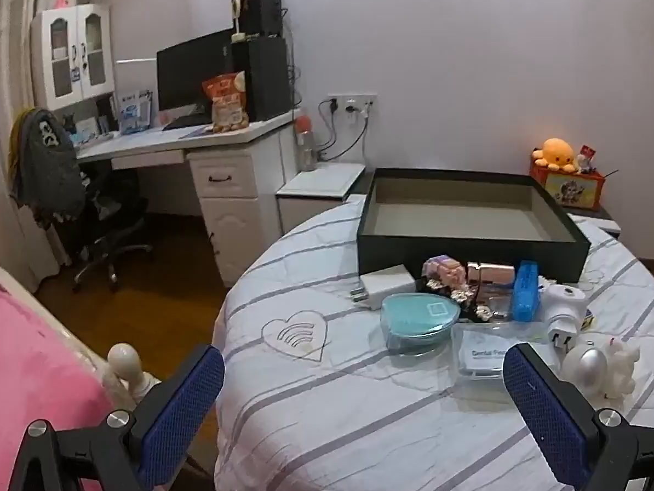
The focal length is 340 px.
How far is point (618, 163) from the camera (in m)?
1.279
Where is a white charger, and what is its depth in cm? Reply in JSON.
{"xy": [394, 280], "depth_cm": 34.8}
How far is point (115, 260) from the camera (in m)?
1.752
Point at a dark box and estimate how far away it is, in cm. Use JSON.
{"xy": [494, 218], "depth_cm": 50.4}
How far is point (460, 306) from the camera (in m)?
0.300
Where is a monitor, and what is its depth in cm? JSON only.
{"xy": [184, 64], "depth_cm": 136.4}
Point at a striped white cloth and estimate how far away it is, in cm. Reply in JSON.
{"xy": [348, 450], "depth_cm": 20.7}
